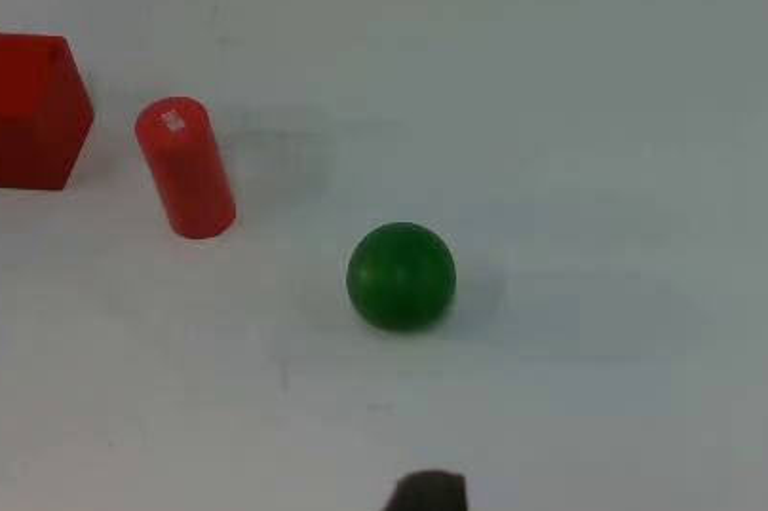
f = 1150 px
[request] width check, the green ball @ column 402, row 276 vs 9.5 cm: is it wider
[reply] no
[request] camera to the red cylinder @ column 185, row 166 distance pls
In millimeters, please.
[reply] approximately 469 mm
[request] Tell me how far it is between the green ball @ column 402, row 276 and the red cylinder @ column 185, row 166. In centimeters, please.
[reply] approximately 10.1 cm
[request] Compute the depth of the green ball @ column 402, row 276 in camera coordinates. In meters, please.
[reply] approximately 0.450 m
